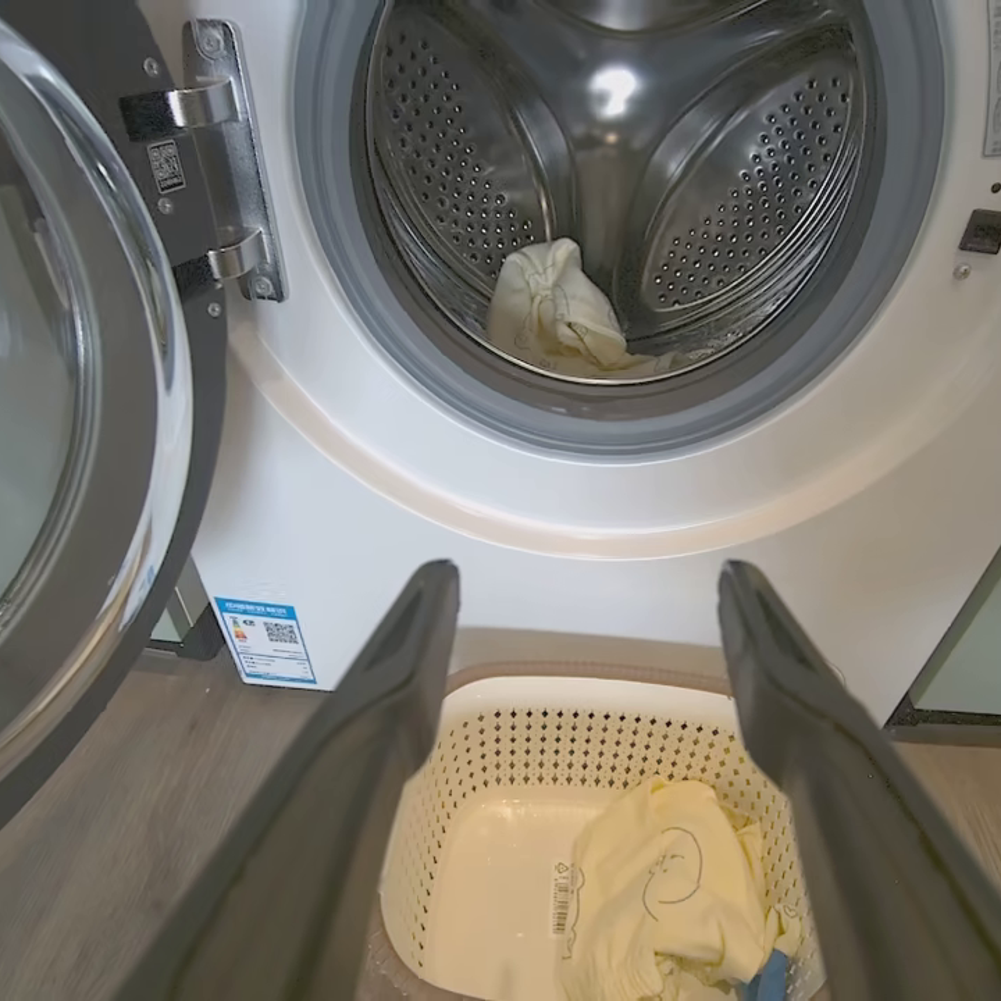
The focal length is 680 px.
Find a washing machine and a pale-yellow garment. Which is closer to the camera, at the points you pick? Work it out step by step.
Washing machine: at (871, 189), depth ≈ 35.5 cm
Pale-yellow garment: at (673, 919), depth ≈ 45.6 cm
Comparison: 35.5 < 45.6
Closer: washing machine
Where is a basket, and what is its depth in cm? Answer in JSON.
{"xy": [549, 741], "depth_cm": 56.9}
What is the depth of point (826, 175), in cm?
38.4
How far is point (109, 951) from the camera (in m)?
0.488
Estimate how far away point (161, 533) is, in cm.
27.3
